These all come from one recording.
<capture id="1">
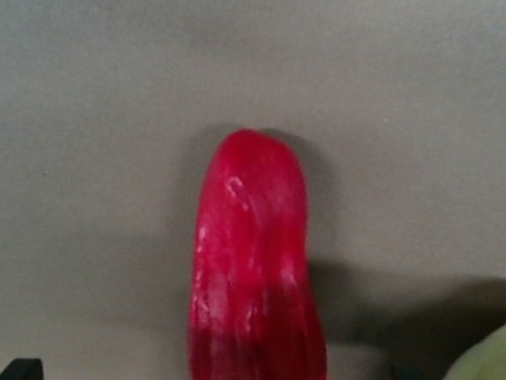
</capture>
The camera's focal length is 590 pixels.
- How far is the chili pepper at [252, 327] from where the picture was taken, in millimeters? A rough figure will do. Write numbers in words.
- one hundred fifty-nine millimetres
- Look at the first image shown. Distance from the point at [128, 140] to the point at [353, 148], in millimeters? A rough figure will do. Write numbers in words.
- sixty-six millimetres
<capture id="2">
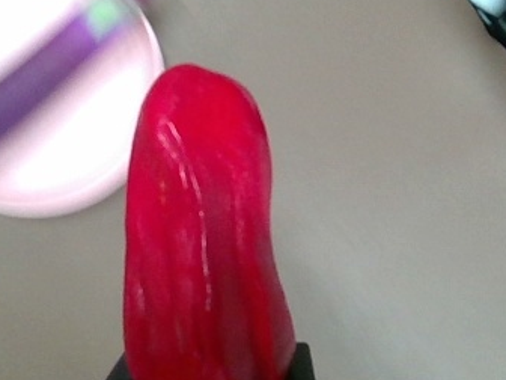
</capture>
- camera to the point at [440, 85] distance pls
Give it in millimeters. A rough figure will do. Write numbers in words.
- five hundred four millimetres
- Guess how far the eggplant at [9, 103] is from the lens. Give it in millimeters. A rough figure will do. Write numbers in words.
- four hundred millimetres
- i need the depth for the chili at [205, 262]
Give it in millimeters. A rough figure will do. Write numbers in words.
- one hundred thirteen millimetres
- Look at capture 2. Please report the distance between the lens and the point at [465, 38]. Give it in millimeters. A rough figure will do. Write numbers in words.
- five hundred three millimetres
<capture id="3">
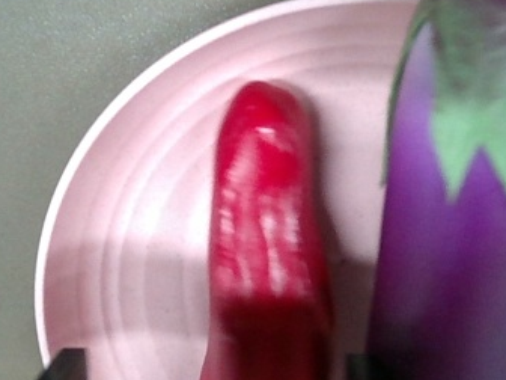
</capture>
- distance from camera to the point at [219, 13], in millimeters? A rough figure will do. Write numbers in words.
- one hundred seventy-three millimetres
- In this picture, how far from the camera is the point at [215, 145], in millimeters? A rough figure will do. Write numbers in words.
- one hundred fifty-eight millimetres
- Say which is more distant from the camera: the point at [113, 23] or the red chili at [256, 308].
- the point at [113, 23]
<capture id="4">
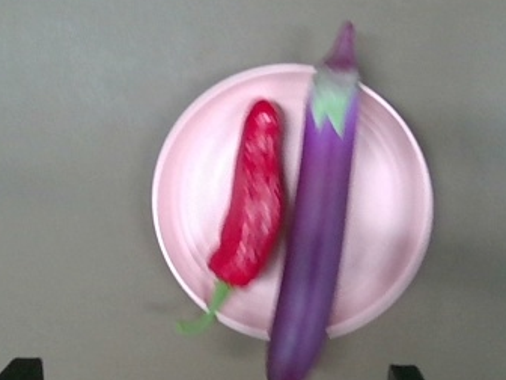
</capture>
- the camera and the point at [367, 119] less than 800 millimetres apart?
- yes
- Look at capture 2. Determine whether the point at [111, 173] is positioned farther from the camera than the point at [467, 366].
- no
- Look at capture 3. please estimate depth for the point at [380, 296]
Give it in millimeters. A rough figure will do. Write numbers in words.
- one hundred forty millimetres
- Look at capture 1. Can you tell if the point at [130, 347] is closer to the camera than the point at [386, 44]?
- no
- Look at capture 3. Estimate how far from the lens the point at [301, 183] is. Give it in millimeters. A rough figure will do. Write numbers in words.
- one hundred fifty-two millimetres
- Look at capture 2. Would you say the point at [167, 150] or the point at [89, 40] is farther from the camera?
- the point at [89, 40]
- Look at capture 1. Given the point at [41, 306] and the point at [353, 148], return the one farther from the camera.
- the point at [41, 306]
